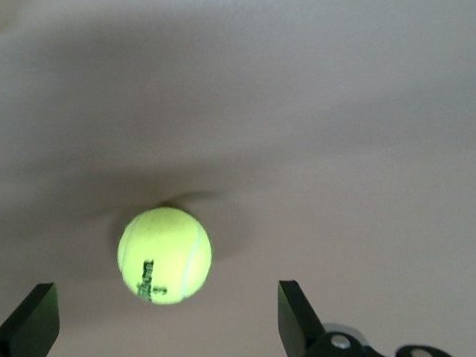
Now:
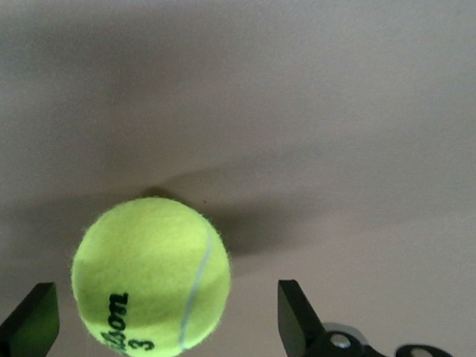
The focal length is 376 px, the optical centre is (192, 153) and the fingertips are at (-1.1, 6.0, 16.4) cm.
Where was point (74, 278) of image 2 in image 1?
[119, 257]
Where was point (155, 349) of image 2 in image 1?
[167, 295]
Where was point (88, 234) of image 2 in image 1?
[127, 231]
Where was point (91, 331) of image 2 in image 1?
[130, 285]
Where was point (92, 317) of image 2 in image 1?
[134, 275]
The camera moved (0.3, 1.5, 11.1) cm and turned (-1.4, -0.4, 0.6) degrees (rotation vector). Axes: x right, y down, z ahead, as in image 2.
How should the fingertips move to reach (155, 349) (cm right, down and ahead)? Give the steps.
Same point in image 1: (167, 295)
Lens distortion: small
With the camera's turn undone = (167, 295) rotated by (1.4, 0.4, -0.6) degrees = (171, 285)
Disparity in y = 285 − 349 = -64 px
Pixels from centre = 285 − 153 = 132 px
Depth = (focal length × move down − pixels from centre × move ahead) ÷ disparity = (376 × 1.5 − 132 × 11.1) ÷ (-64) = (564 − 1465.2) ÷ (-64) = -901.2 ÷ (-64) = 14.1 cm
Right of the camera = (x − centre x) × depth ÷ focal length = (155 − 192) × 14.1 ÷ 376 = -1.4 cm
Down from the camera = (y − centre y) × depth ÷ focal length = (349 − 153) × 14.1 ÷ 376 = 7.3 cm
Offset = (right, down, depth) − fingertips = (-1.4, 7.3, 14.1) − (-1.1, 6.0, 16.4) = (-0.3, 1.3, -2.3) cm
Between the fingers? maybe
